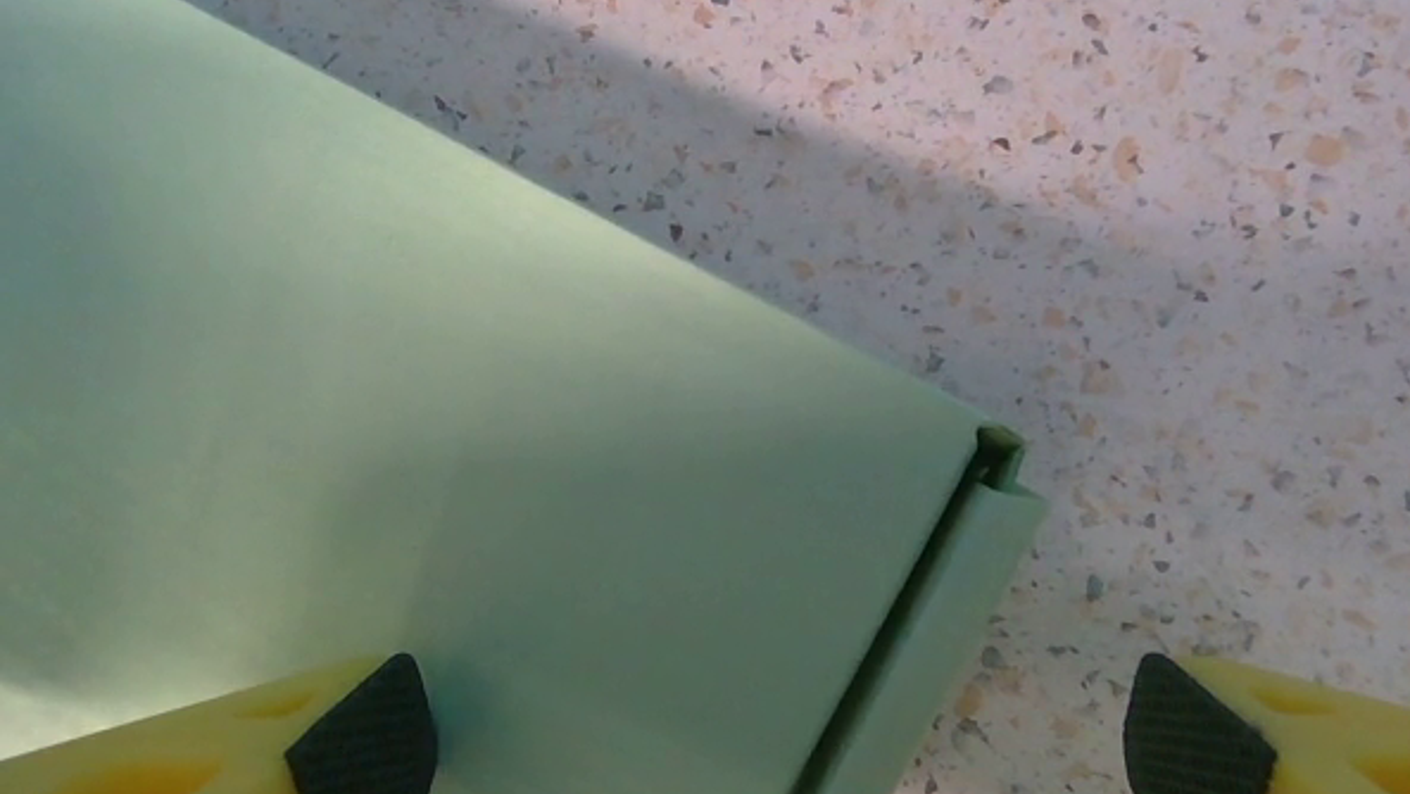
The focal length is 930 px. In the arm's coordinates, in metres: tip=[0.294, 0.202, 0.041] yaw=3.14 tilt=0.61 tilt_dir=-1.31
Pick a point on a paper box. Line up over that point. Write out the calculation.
Paper box: at (476, 493)
Going straight down, the gripper lands at: (778, 704)
Error right in the image ≈ -0.030 m
Error up in the image ≈ 0.021 m
Image right, in the arm's axes = (cos(yaw), sin(yaw)) = (cos(3.14), sin(3.14)) = (-1.000, 0.002)
Image up, in the arm's axes = (-sin(yaw), cos(yaw)) = (-0.002, -1.000)
Move = error right × image right + error up × image up = -0.030 × (-1.000, 0.002) + 0.021 × (-0.002, -1.000) = (0.030, -0.021) m
New position = tip + move = (0.294, 0.202) + (0.030, -0.021) = (0.324, 0.181) m
Length of the move = √(0.030² + (-0.021)²) = 0.037 m
Lined up before the move (within 0.02 m)? 0.037 ≥ 0.02, so no
